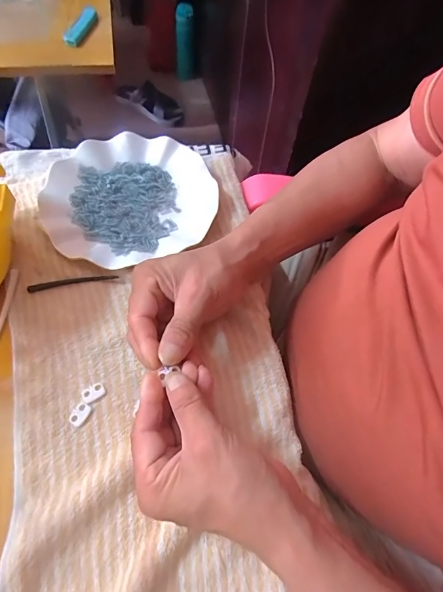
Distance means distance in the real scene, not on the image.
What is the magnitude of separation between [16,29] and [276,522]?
2.907 ft

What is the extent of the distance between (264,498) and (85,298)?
0.243 m

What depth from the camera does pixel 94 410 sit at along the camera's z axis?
12.52 inches

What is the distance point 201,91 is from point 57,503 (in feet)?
4.915

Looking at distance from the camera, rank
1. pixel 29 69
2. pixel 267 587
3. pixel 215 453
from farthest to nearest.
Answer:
pixel 29 69
pixel 267 587
pixel 215 453

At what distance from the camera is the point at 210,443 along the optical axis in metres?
0.230

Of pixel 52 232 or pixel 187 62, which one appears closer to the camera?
pixel 52 232

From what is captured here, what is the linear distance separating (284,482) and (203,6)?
151.6 centimetres

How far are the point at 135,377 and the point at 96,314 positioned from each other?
7.3cm

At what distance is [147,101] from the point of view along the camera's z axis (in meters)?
1.309

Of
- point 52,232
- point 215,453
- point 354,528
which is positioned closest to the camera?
point 215,453

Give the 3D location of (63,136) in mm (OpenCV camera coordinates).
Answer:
(-467, -469, 1118)

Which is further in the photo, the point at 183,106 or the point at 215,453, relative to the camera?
the point at 183,106

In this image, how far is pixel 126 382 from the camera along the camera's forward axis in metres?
0.330

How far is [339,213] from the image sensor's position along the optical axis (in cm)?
38.8

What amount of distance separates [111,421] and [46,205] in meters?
0.230

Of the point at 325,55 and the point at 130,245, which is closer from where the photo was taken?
the point at 130,245

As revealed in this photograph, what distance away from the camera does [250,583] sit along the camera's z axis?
27.2 centimetres

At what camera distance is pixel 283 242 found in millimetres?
363

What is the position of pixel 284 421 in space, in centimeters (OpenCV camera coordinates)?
(5.3, 10.6, 32.2)

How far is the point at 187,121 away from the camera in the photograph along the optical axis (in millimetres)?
1382

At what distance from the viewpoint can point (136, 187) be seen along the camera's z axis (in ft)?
1.401

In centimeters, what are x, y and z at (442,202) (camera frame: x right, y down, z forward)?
(14.7, -6.2, 25.3)
